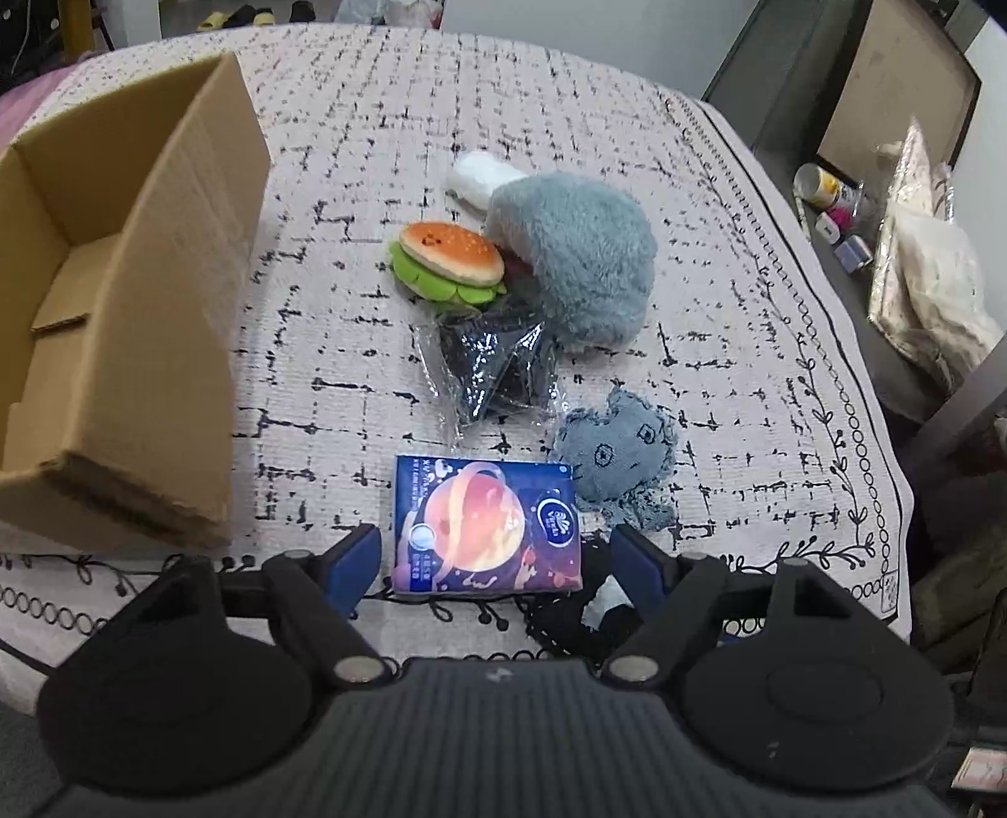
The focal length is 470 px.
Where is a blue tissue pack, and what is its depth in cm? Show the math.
Pixel: (477, 526)
Edges: (394, 523), (578, 529)
Apparent size = sqrt((578 - 394)^2 + (529 - 523)^2) = 184 px
True size ≈ 7.0 cm
Depth = focal length * true size / apparent size = 470 * 7.0 / 184 = 17.9 cm
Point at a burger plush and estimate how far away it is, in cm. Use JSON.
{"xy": [445, 262], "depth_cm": 21.0}
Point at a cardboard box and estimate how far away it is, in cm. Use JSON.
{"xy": [117, 376], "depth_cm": 8.1}
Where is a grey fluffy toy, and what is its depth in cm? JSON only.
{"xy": [585, 240], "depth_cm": 20.1}
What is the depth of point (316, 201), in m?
0.255
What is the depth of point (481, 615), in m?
0.179
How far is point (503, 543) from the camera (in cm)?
16.8
